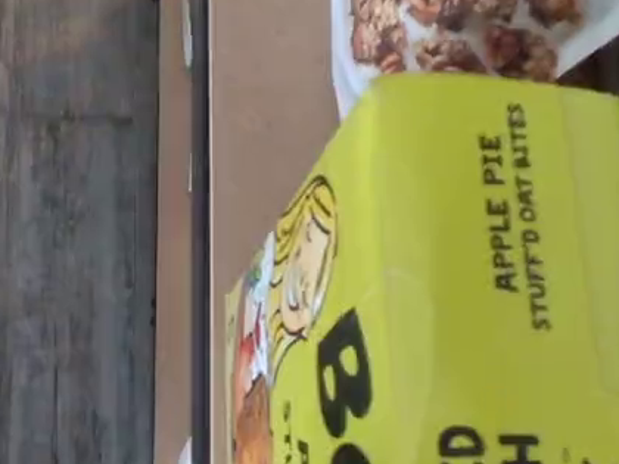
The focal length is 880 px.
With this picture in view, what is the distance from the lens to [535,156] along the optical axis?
0.16 metres

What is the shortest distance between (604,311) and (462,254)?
1.00 inches

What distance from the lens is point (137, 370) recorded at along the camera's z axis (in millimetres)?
1003

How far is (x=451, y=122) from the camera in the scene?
15.6 cm

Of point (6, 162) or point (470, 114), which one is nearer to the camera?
point (470, 114)

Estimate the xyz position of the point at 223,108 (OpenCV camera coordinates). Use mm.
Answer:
(-31, -44, 319)

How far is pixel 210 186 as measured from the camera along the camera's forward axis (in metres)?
0.32

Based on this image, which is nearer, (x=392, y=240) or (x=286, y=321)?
(x=392, y=240)

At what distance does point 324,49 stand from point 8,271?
30.36 inches

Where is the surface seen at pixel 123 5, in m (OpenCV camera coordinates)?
(-0.242, -0.293, 1.163)

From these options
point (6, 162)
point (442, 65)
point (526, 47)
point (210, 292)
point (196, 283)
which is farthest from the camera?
point (6, 162)

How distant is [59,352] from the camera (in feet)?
3.25

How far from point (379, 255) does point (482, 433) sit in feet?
0.11

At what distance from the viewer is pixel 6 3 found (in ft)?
3.71

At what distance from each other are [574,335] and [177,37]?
3.224ft

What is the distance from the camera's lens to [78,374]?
987mm

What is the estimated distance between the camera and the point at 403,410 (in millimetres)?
139

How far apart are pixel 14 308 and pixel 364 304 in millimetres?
918

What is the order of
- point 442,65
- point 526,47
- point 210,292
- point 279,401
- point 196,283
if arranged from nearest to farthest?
1. point 279,401
2. point 526,47
3. point 442,65
4. point 210,292
5. point 196,283

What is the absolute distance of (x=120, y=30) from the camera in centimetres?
114.9

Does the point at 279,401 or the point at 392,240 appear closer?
the point at 392,240

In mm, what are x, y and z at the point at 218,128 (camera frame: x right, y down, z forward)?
(-32, -36, 316)

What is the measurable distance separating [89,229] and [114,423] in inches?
9.21
